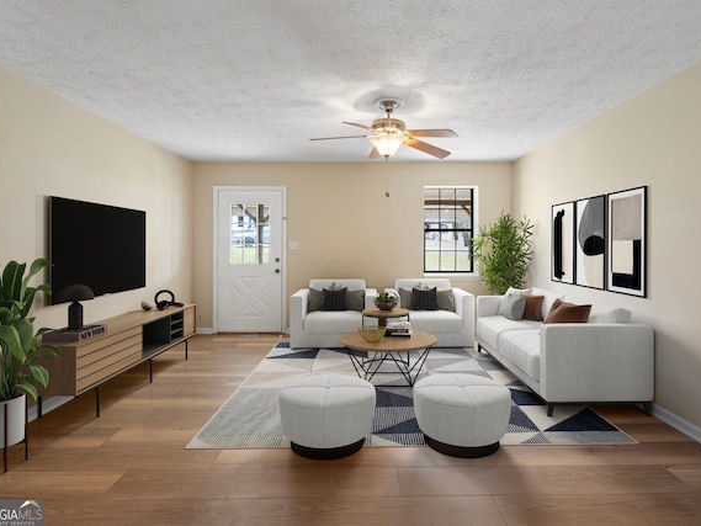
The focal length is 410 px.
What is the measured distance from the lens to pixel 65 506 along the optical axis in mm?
2163

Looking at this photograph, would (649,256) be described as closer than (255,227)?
Yes

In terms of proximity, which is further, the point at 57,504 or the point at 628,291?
the point at 628,291

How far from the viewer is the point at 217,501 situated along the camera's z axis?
2185mm

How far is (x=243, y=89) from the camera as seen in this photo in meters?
3.42

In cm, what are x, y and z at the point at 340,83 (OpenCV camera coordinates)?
(-8, -143, 326)

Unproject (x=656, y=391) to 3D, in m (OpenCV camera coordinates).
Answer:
(2.46, 1.03, 3.25)

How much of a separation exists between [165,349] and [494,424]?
3386 mm

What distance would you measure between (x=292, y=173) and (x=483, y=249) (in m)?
3.12

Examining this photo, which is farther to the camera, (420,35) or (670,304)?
(670,304)

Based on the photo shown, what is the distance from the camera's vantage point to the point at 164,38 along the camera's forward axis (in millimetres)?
2608

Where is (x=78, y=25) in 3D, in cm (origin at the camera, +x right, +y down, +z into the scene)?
(-161, -141, 247)

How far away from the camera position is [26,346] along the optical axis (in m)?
2.49

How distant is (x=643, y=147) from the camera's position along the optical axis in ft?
11.1

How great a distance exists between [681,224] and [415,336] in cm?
228

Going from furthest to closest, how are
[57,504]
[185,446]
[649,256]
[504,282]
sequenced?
[504,282]
[649,256]
[185,446]
[57,504]

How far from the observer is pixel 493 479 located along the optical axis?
7.67 ft

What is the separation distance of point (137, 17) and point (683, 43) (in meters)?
3.35

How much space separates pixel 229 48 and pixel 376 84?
1142 mm

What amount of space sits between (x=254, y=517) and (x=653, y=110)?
160 inches

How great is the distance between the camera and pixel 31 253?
3.28 meters

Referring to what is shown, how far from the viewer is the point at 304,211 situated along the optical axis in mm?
6291

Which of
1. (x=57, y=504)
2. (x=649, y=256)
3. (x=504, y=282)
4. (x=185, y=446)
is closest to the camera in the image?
(x=57, y=504)
